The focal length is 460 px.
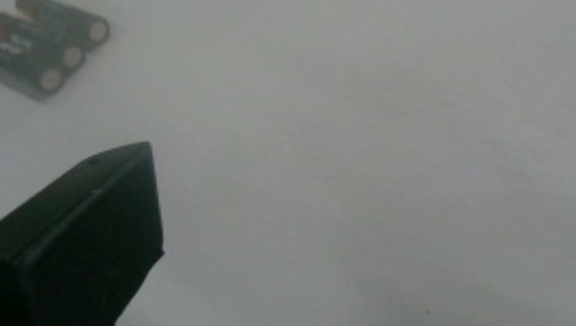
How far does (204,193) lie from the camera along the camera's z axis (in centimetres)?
18.0

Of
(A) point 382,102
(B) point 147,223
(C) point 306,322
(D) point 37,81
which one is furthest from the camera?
(D) point 37,81

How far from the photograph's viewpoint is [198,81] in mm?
209

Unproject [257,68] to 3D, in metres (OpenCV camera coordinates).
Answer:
(-0.013, -0.042, 0.207)

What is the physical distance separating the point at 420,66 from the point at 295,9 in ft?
0.229

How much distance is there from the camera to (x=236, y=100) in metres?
0.200

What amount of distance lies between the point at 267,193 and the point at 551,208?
0.102 m

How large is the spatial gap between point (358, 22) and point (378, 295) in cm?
12.7

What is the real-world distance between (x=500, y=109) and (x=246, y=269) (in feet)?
0.382

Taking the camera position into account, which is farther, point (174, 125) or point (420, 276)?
point (174, 125)

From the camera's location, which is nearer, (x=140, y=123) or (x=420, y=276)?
(x=420, y=276)

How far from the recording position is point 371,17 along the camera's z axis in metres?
0.213

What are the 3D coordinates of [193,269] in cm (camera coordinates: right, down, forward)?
(-3.2, 3.7, 16.6)

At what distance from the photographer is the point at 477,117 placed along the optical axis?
17.7 centimetres

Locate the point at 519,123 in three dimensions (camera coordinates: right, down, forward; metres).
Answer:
(0.092, -0.015, 0.172)

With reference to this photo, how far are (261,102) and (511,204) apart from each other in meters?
0.107

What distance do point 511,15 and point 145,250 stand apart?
191mm

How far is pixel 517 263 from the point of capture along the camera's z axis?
14.7 centimetres

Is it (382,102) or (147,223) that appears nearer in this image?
(147,223)

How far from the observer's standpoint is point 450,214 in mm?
159

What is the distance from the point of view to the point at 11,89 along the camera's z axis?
8.78 inches

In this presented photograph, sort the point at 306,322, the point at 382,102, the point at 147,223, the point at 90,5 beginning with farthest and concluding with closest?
the point at 90,5 → the point at 382,102 → the point at 306,322 → the point at 147,223

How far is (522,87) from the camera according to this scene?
0.180m
